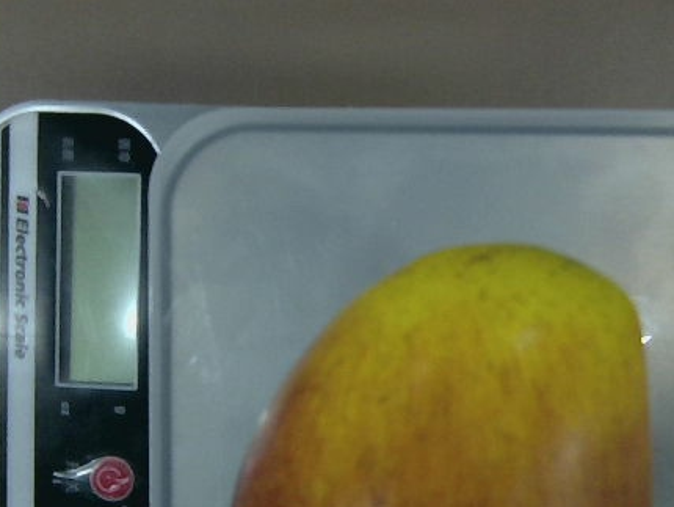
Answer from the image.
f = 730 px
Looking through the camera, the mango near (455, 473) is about 143 mm away.
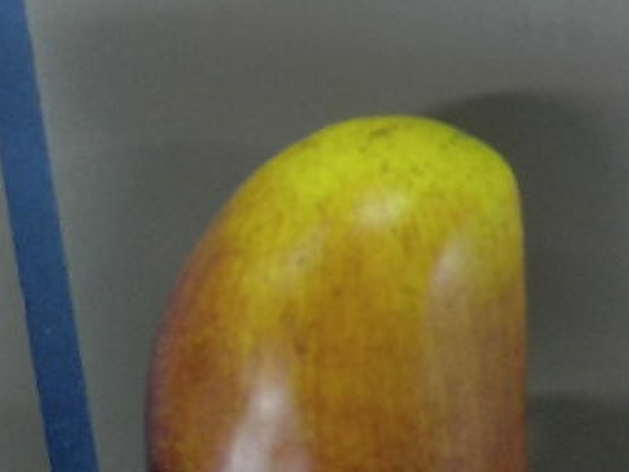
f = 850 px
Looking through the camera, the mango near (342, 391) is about 118 mm away.
